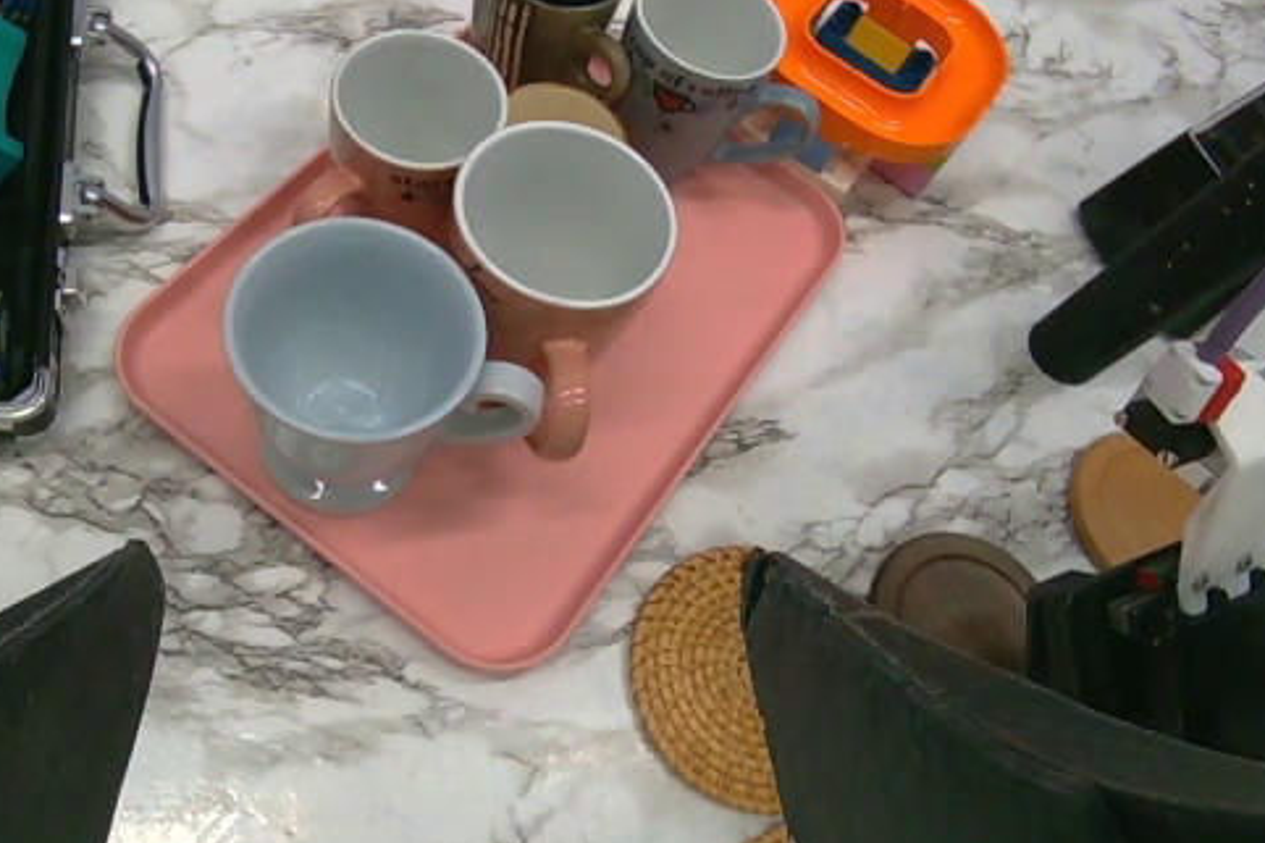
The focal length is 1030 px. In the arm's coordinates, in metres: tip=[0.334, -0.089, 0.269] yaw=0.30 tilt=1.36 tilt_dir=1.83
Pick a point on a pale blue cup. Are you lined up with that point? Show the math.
Pale blue cup: at (704, 40)
Going straight down, the gripper lands at: (345, 818)
Error right in the picture ≈ 0.134 m
Error up in the picture ≈ 0.324 m
Picture right, in the arm's axes = (cos(yaw), sin(yaw)) = (cos(0.30), sin(0.30)) = (0.955, 0.296)
Picture up, in the arm's axes = (-sin(yaw), cos(yaw)) = (-0.296, 0.955)
Move = error right × picture right + error up × picture up = 0.134 × (0.955, 0.296) + 0.324 × (-0.296, 0.955) = (0.032, 0.349) m
Goal = tip + move = (0.334, -0.089) + (0.032, 0.349) = (0.366, 0.260) m
Distance to move = √(0.032² + 0.349²) = 0.350 m
Lined up (within 0.02 m)? 0.350 ≥ 0.02, so no
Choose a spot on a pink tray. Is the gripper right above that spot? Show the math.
Pink tray: at (499, 542)
Going straight down, the gripper lands at: (345, 818)
Error right in the picture ≈ 0.056 m
Error up in the picture ≈ 0.108 m
Picture right, in the arm's axes = (cos(yaw), sin(yaw)) = (cos(0.30), sin(0.30)) = (0.955, 0.296)
Picture up, in the arm's axes = (-sin(yaw), cos(yaw)) = (-0.296, 0.955)
Move = error right × picture right + error up × picture up = 0.056 × (0.955, 0.296) + 0.108 × (-0.296, 0.955) = (0.022, 0.120) m
Goal = tip + move = (0.334, -0.089) + (0.022, 0.120) = (0.356, 0.031) m
Distance to move = √(0.022² + 0.120²) = 0.122 m
Lined up (within 0.02 m)? 0.122 ≥ 0.02, so no
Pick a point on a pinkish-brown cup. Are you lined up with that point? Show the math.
Pinkish-brown cup: at (565, 224)
Going straight down, the gripper lands at: (345, 818)
Error right in the picture ≈ 0.065 m
Error up in the picture ≈ 0.208 m
Picture right, in the arm's axes = (cos(yaw), sin(yaw)) = (cos(0.30), sin(0.30)) = (0.955, 0.296)
Picture up, in the arm's axes = (-sin(yaw), cos(yaw)) = (-0.296, 0.955)
Move = error right × picture right + error up × picture up = 0.065 × (0.955, 0.296) + 0.208 × (-0.296, 0.955) = (0.001, 0.218) m
Goal = tip + move = (0.334, -0.089) + (0.001, 0.218) = (0.335, 0.129) m
Distance to move = √(0.001² + 0.218²) = 0.218 m
Lined up (within 0.02 m)? 0.218 ≥ 0.02, so no
